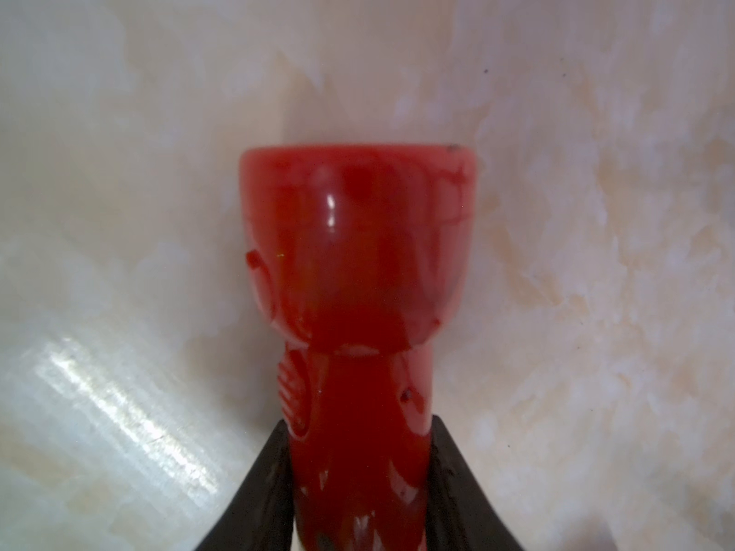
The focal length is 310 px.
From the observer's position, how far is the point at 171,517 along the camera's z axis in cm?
9.2

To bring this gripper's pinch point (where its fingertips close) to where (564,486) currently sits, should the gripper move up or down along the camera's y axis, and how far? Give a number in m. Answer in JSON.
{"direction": "down", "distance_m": 0.051}

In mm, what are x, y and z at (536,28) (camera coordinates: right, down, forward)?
(52, -71, 95)

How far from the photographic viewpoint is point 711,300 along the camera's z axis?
0.553ft

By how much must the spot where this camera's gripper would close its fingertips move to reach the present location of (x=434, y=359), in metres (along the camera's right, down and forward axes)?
(0.029, -0.019, 0.016)

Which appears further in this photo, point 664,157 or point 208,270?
point 664,157

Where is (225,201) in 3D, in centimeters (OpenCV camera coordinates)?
(-3.6, -1.8, 7.6)

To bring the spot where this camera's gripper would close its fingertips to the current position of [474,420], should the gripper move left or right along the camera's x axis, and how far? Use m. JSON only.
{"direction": "right", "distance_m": 0.048}

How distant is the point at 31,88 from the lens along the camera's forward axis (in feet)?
0.189

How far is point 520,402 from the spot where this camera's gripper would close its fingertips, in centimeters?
7.9

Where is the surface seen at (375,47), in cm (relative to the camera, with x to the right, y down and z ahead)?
(0.2, -5.6, 8.0)

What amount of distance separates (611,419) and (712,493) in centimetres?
14.9

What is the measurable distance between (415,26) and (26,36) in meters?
0.086

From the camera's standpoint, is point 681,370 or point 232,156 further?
point 681,370

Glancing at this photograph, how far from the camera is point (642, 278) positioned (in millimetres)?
144

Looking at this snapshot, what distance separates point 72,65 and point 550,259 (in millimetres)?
148

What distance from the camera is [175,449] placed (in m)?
0.087

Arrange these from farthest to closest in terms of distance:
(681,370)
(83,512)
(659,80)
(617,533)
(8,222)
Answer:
(617,533) → (681,370) → (659,80) → (83,512) → (8,222)

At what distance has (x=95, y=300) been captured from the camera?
7.1cm

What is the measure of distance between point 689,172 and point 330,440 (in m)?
0.178

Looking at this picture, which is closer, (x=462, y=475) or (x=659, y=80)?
(x=462, y=475)

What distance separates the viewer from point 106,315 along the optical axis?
7.2 centimetres

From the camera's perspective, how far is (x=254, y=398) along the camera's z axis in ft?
0.301

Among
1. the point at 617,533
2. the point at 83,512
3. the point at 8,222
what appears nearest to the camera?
the point at 8,222

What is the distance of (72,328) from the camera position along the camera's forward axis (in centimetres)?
7.1

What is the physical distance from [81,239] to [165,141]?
28mm
